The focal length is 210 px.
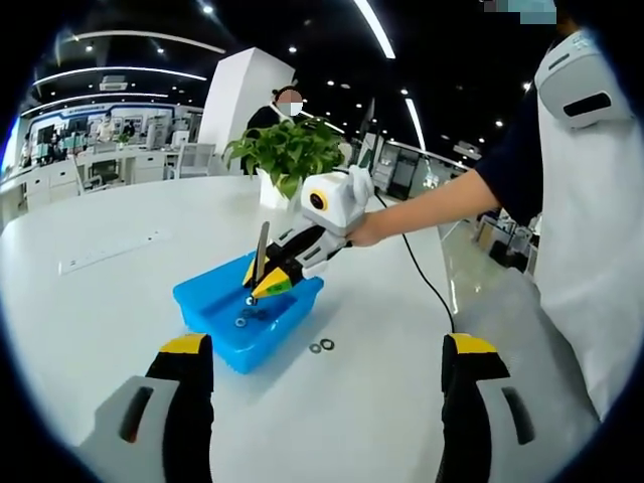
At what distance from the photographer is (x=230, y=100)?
247.5 cm

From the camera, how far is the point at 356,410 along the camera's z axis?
0.168 meters

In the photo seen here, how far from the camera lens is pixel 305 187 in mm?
256

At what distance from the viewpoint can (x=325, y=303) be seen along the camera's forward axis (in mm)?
329

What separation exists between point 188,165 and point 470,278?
421.5cm

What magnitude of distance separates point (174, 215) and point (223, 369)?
0.463 m

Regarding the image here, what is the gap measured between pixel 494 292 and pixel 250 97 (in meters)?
3.586

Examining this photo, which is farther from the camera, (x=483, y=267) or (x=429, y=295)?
(x=483, y=267)

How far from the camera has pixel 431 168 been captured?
481.8 centimetres

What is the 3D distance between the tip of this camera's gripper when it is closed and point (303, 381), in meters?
0.121

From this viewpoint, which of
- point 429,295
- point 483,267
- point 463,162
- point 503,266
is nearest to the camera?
point 429,295

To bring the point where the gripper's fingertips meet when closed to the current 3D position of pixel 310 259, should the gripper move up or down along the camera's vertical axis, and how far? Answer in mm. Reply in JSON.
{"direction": "up", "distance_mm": 38}

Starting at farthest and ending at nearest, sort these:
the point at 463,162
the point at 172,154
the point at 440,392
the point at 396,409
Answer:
the point at 463,162 > the point at 172,154 > the point at 440,392 > the point at 396,409

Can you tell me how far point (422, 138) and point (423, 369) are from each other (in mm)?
5731

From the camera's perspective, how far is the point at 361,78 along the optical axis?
10.131ft

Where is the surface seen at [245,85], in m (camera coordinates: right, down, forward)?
(-1.222, -2.365, 2.386)

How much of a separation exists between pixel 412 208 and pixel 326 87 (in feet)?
15.556

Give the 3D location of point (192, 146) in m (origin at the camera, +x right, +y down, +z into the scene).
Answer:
(-1.536, -1.100, 1.915)

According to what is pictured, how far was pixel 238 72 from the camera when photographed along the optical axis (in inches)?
90.87

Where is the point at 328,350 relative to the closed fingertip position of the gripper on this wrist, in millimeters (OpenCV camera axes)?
(0, 77, 125)

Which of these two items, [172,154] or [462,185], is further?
[172,154]

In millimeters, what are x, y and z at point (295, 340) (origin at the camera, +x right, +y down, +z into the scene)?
(-39, 124, 244)

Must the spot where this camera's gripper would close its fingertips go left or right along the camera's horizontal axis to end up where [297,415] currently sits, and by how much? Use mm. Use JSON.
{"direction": "left", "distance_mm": 31}

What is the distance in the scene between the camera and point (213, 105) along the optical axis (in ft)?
8.710

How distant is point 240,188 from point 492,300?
96.3 cm

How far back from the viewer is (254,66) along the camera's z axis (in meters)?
2.304

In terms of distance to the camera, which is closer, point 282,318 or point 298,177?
point 282,318
